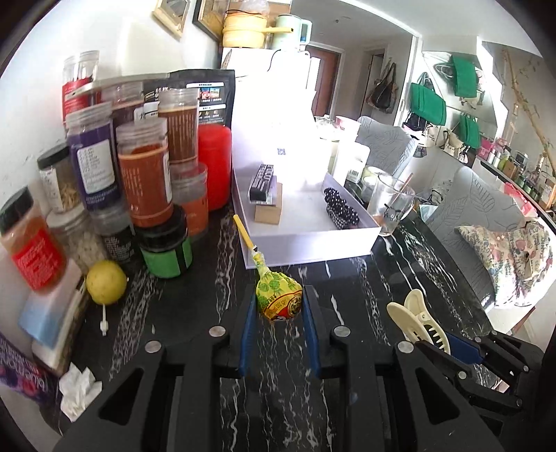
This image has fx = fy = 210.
farther target (the surface at [277, 312], the surface at [299, 95]): surface at [299, 95]
which nearer the surface at [339, 280] vs the surface at [330, 414]: surface at [330, 414]
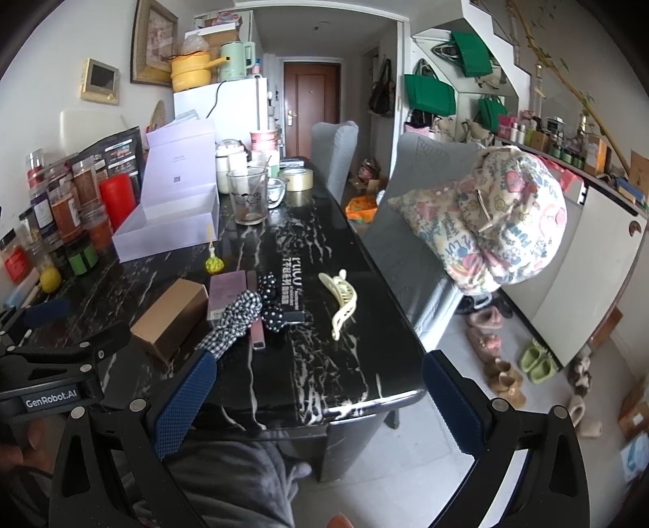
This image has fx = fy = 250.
farther target (the surface at [211, 167], the surface at [435, 132]): surface at [435, 132]
which nearer the surface at [114, 215] vs the surface at [243, 456]: surface at [243, 456]
